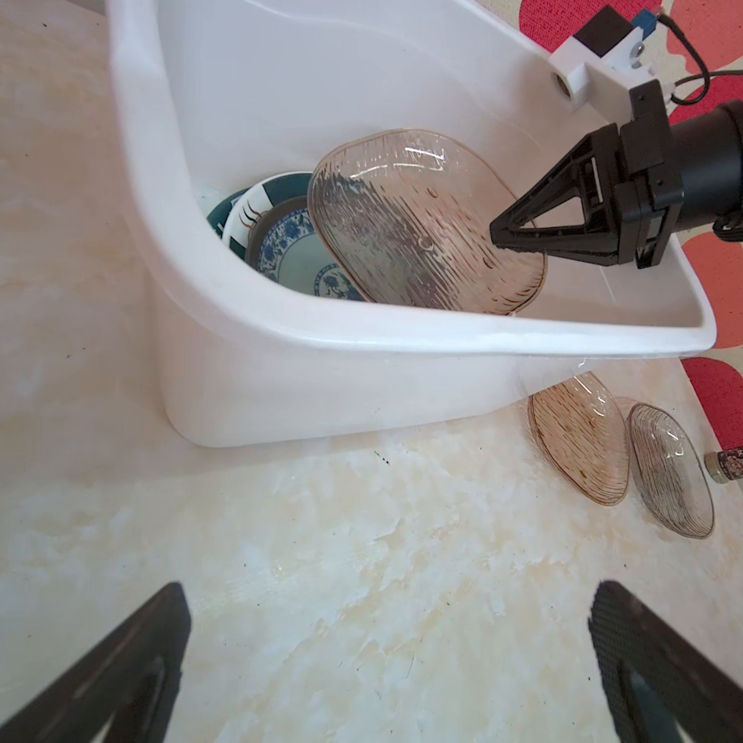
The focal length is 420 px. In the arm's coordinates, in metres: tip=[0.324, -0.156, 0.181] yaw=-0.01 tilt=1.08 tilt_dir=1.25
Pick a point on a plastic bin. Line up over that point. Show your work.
Plastic bin: pixel (246, 83)
Where the gripper would land: (229, 618)
Error right in the image: about -0.059 m (measured in the arm's xy plane; from this camera angle, the point appears right of the landing spot)
Error up in the image: about 0.268 m
Image right, in the arm's axes = (cos(yaw), sin(yaw)) = (cos(-0.01), sin(-0.01)) = (1.000, -0.010)
Image up, in the arm's axes = (-sin(yaw), cos(yaw)) = (0.010, 1.000)
Move = error right * image right + error up * image up = -0.059 * (1.000, -0.010) + 0.268 * (0.010, 1.000) = (-0.056, 0.269) m
New position = tip + move = (0.324, -0.156) + (-0.056, 0.269) = (0.268, 0.113) m
Length of the move = sqrt((-0.056)^2 + 0.269^2) = 0.275 m
Lined up before moving (within 0.02 m)? 0.275 >= 0.02, so no
